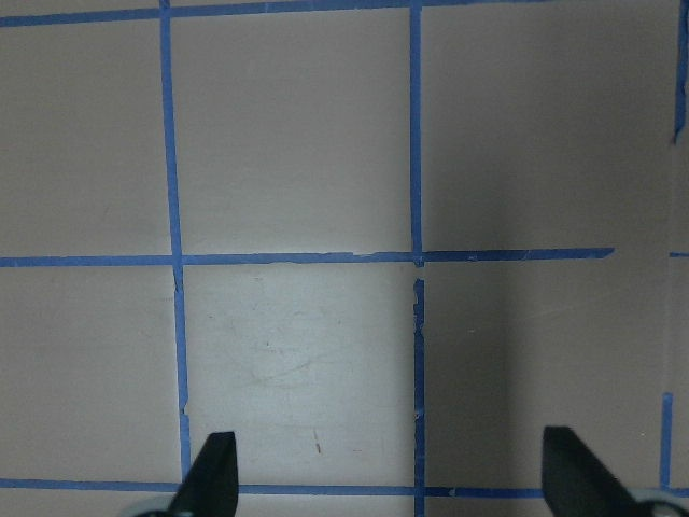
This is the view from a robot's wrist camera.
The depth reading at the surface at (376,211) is 48.8 centimeters.
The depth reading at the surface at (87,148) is 49.9 centimeters.
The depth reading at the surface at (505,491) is 50.5 centimeters.
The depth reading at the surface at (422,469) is 50.8 centimeters.
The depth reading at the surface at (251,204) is 49.5 centimeters.
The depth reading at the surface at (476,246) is 48.6 centimeters.
